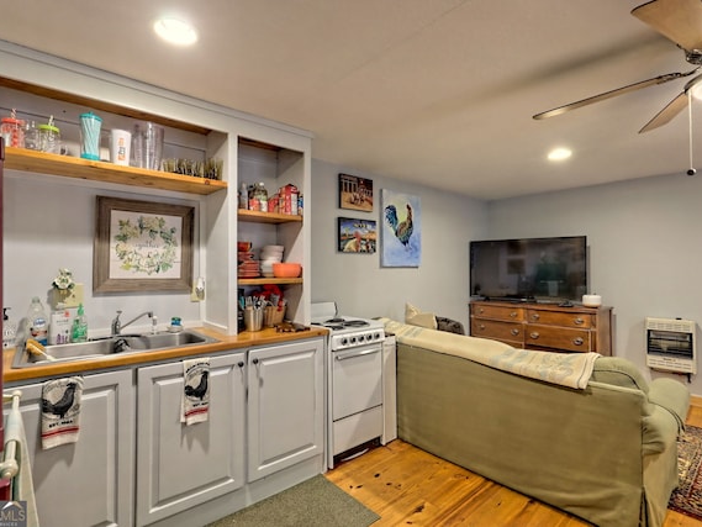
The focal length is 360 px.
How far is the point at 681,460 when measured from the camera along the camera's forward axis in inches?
100.0

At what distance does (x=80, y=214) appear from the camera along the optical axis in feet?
6.50

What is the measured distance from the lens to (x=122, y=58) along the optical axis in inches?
64.8

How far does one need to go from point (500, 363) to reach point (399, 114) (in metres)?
1.67

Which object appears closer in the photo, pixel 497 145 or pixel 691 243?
pixel 497 145

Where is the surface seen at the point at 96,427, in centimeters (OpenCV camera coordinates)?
(-111, 72, 155)

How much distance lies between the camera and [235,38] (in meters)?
1.51

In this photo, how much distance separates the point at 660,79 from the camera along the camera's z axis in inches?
57.9

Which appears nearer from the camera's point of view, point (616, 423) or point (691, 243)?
point (616, 423)

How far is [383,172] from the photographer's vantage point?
3688 mm

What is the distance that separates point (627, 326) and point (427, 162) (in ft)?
9.93

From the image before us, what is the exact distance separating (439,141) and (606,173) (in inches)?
87.8

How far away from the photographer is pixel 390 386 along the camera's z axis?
9.21 ft

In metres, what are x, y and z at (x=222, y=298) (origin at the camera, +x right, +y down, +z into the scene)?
(-0.81, 0.22, 2.24)

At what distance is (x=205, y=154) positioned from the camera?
2429 mm

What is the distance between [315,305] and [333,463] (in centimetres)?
120

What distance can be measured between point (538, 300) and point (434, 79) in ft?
11.4

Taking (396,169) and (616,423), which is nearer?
(616,423)

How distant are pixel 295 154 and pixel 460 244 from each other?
2.98 metres

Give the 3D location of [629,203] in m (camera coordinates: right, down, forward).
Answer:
(3.14, -0.68, 4.15)

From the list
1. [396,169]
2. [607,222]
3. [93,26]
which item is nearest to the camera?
[93,26]

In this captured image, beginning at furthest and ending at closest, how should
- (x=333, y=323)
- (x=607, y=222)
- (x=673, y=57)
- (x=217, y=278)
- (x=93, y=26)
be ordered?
(x=607, y=222), (x=333, y=323), (x=217, y=278), (x=673, y=57), (x=93, y=26)

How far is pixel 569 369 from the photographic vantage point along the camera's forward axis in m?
1.99
